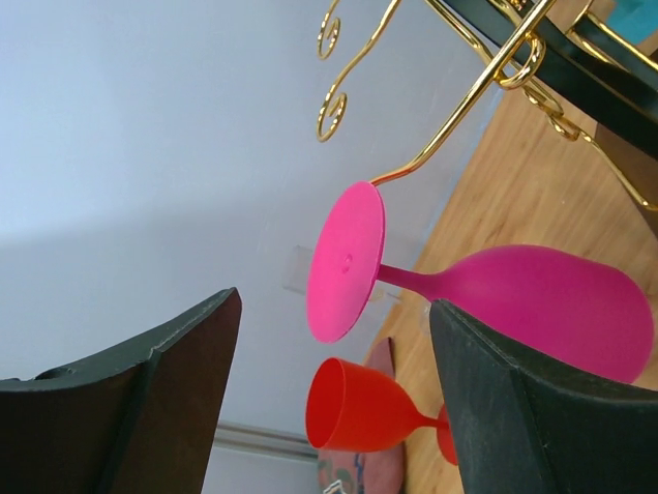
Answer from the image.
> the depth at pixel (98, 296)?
572mm.
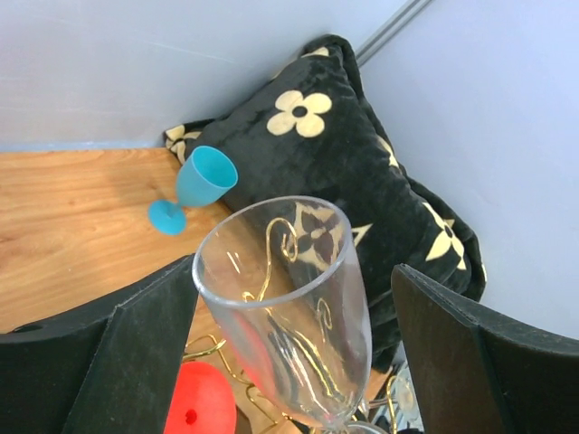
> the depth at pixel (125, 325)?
86mm.
